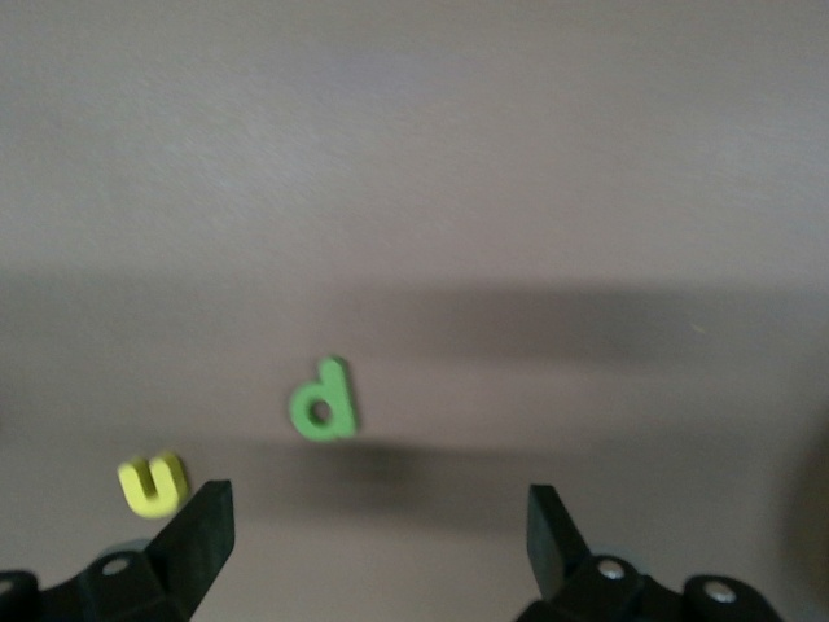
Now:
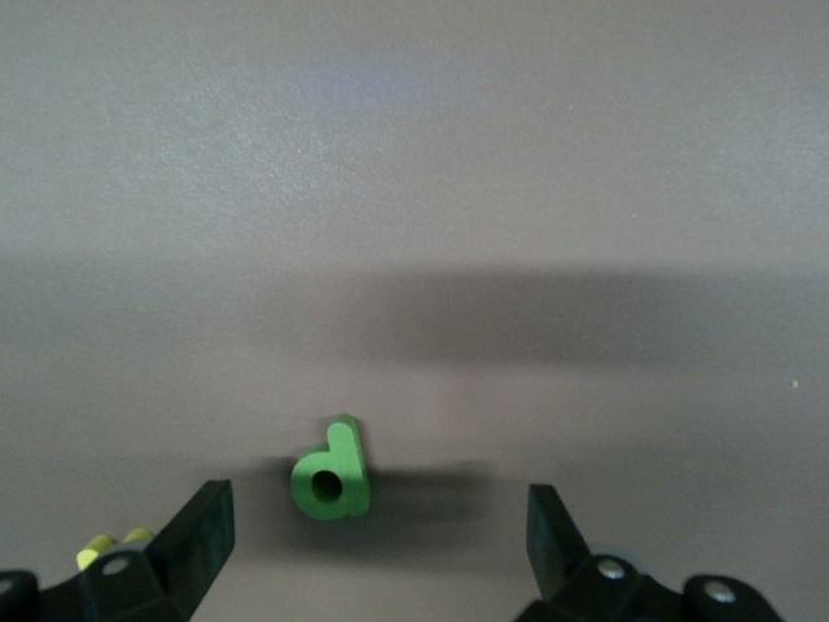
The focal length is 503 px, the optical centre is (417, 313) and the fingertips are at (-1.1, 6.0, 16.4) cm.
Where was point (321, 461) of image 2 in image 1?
[314, 391]
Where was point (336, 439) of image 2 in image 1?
[326, 373]
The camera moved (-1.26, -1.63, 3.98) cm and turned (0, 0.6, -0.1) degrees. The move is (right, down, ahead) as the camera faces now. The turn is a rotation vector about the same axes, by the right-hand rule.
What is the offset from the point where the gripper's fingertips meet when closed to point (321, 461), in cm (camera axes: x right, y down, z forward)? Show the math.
In image 1: (314, 391)
Lens distortion: small
Corrected for the turn = (314, 391) rotated by (0, -0.6, 0.1) degrees = (308, 391)
Disparity in y = 391 − 461 = -70 px
Pixels from centre = 391 − 313 = 78 px
Depth = (focal length × move down − pixels from centre × move ahead) ÷ disparity = (503 × (-1.63) − 78 × 3.98) ÷ (-70) = (-819.89 − 310.44) ÷ (-70) = -1130.33 ÷ (-70) = 16.1 cm
Right of the camera = (x − centre x) × depth ÷ focal length = (321 − 417) × 16.1 ÷ 503 = -3.1 cm
Down from the camera = (y − centre y) × depth ÷ focal length = (461 − 313) × 16.1 ÷ 503 = 4.7 cm
Offset = (right, down, depth) − fingertips = (-3.1, 4.7, 16.1) − (-1.1, 6.0, 16.4) = (-2.0, -1.3, -0.3) cm
Between the fingers? maybe
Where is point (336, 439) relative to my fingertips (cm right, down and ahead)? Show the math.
In image 1: (326, 373)
Lens distortion: small
Corrected for the turn = (326, 373) rotated by (0, -0.6, 0.1) degrees = (320, 373)
Disparity in y = 373 − 439 = -66 px
Pixels from centre = 373 − 313 = 60 px
Depth = (focal length × move down − pixels from centre × move ahead) ÷ disparity = (503 × (-1.63) − 60 × 3.98) ÷ (-66) = (-819.89 − 238.8) ÷ (-66) = -1058.69 ÷ (-66) = 16.0 cm
Right of the camera = (x − centre x) × depth ÷ focal length = (336 − 417) × 16.0 ÷ 503 = -2.6 cm
Down from the camera = (y − centre y) × depth ÷ focal length = (439 − 313) × 16.0 ÷ 503 = 4.0 cm
Offset = (right, down, depth) − fingertips = (-2.6, 4.0, 16.0) − (-1.1, 6.0, 16.4) = (-1.5, -2.0, -0.4) cm
Between the fingers? no
